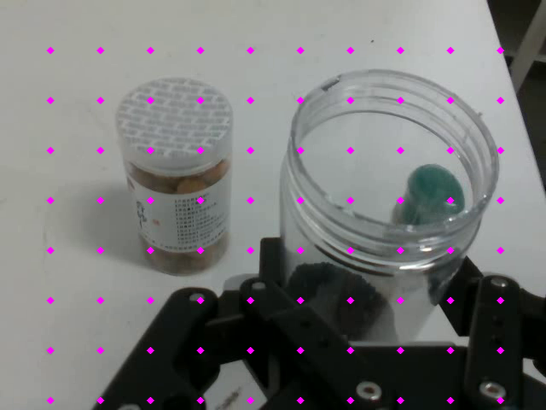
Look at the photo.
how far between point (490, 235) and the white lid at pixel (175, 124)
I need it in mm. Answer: 264
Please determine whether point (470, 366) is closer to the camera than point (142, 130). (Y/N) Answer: Y
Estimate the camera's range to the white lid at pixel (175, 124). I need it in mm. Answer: 283
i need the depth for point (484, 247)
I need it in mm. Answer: 399
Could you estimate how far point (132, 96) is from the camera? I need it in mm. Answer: 290
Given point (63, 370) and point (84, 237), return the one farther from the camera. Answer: point (84, 237)
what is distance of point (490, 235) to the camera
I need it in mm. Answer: 407
